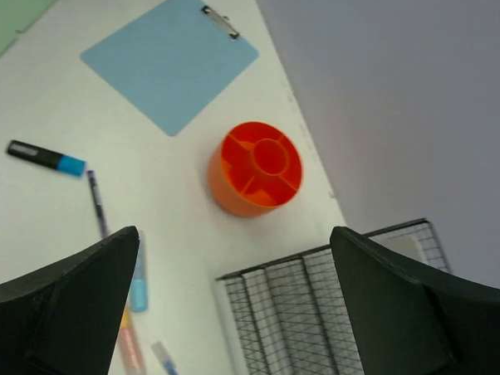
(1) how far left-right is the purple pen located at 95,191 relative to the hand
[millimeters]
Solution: The lateral shift required before the jaws line up with the purple pen located at 95,191 is 216 mm to the left.
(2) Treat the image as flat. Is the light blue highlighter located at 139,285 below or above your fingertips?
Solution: The light blue highlighter located at 139,285 appears below the fingertips in the image.
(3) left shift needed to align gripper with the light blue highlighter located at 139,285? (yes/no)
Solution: yes
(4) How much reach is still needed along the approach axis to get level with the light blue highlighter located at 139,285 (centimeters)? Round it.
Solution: Along the gripper's pointing direction, the light blue highlighter located at 139,285 lies ahead of the fingertips by 12 cm.
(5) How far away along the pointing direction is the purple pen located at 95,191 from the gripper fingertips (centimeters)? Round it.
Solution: The axial distance from the jaws to the purple pen located at 95,191 is 25 cm.
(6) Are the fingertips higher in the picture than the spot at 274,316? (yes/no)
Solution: Yes.
